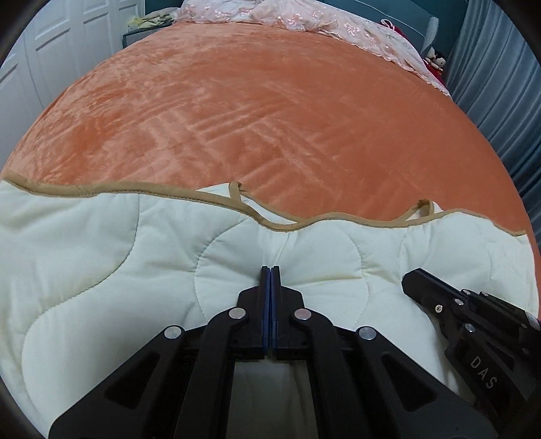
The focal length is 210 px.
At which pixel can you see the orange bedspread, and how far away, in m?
(256, 111), 0.219 m

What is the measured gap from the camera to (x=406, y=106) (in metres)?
0.354

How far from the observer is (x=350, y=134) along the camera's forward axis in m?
0.228

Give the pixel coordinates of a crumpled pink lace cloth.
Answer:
(304, 17)

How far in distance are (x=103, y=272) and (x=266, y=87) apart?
29.7cm

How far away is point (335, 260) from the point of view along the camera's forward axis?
133 millimetres

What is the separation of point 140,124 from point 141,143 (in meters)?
0.038

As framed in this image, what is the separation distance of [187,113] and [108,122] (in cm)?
11.4

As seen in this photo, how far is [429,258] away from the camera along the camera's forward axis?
13.7cm

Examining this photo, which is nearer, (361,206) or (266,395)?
(266,395)

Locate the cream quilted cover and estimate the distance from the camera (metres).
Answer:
(101, 256), 0.108 metres

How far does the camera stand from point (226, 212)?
13.1cm

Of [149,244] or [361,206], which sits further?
[361,206]

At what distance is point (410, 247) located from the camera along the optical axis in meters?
0.142

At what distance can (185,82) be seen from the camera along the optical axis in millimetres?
244

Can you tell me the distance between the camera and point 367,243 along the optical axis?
140 millimetres

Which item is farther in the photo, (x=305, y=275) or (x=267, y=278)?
(x=305, y=275)

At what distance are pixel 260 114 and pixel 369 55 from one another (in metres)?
0.921

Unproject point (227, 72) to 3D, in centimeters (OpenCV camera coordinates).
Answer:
(-7.0, -24.9, 27.7)

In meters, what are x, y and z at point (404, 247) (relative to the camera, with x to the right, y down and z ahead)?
(0.110, 0.021, 0.142)
